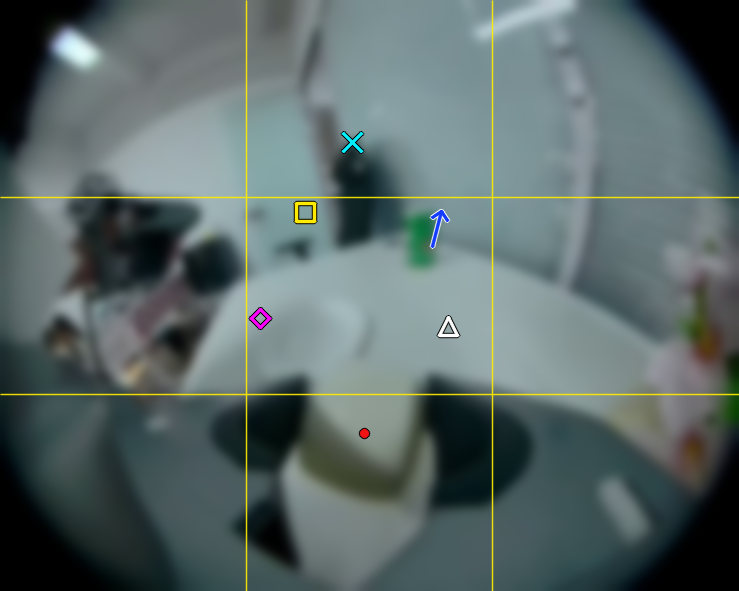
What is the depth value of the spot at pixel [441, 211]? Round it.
Approximately 50 cm

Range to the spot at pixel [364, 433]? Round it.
Approximately 6 cm

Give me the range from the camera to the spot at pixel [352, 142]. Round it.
Approximately 57 cm

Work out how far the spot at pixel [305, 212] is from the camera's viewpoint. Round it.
Approximately 178 cm

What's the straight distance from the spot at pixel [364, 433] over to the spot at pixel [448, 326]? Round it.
Approximately 18 cm

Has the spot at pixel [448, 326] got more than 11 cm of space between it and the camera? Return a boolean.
True

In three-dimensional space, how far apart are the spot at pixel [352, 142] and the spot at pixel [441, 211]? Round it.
Approximately 46 cm

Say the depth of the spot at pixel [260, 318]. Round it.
Approximately 29 cm

